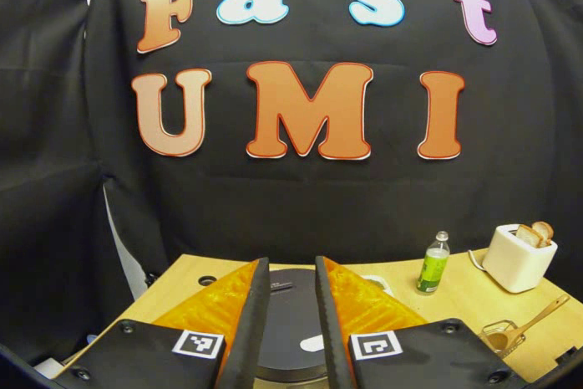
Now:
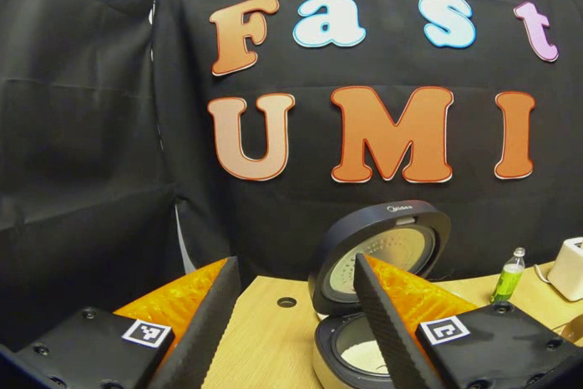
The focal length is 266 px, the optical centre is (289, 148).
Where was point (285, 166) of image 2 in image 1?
[202, 141]
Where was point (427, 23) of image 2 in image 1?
[353, 1]
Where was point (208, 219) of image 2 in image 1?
[134, 198]
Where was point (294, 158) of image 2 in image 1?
[211, 133]
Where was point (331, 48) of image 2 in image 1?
[252, 24]
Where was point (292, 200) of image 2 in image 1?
[211, 176]
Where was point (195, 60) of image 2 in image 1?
[123, 39]
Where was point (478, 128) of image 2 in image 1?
[399, 106]
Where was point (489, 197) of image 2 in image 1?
[411, 176]
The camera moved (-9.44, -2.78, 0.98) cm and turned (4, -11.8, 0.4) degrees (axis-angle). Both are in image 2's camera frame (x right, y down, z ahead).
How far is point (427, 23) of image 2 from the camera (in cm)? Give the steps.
Match in image 1: (353, 1)
Lens distortion: too large to triangulate
Depth by eye ≈ 69.5 cm
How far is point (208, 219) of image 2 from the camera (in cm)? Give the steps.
Match in image 1: (134, 198)
Lens distortion: too large to triangulate
Depth by eye ≈ 102.7 cm
